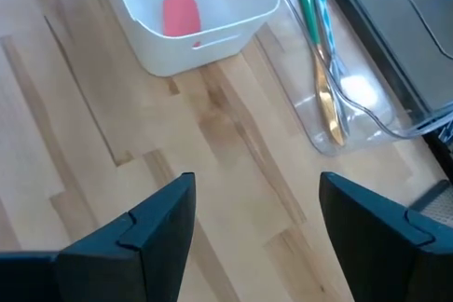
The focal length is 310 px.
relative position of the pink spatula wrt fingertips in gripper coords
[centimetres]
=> 7.0 cm left, 6.9 cm up, 25.0 cm forward.
